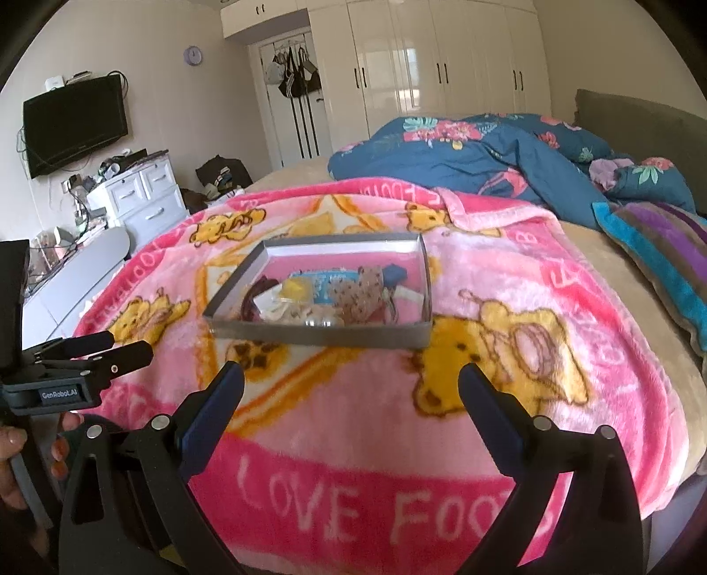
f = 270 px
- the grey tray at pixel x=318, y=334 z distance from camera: 30.8 centimetres
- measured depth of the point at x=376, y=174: 67.2 centimetres
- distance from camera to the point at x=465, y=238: 45.9 centimetres
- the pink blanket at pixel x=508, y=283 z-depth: 35.3 centimetres
